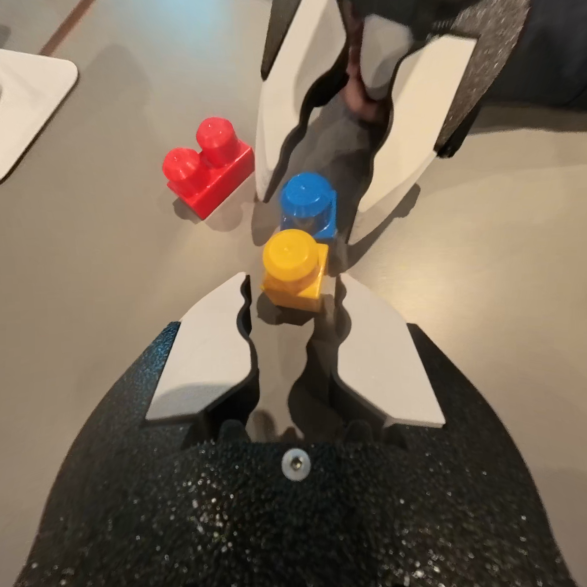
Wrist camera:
Query: Identify whichever of the spot at pixel (355, 296) and the spot at pixel (340, 201) lies farther from the camera.
Result: spot at pixel (340, 201)
Query: Depth ordering question: the spot at pixel (478, 57) in front of the spot at pixel (263, 0) relative to the camera? Return a boolean.
Result: True
Query: What distance is the spot at pixel (501, 326) from the camera at? (Unit: centimetres) Leave out the unit.
Result: 14.6
Query: Is the spot at pixel (477, 385) at a shallower depth than the spot at pixel (191, 279)? Return a boolean.
Result: True
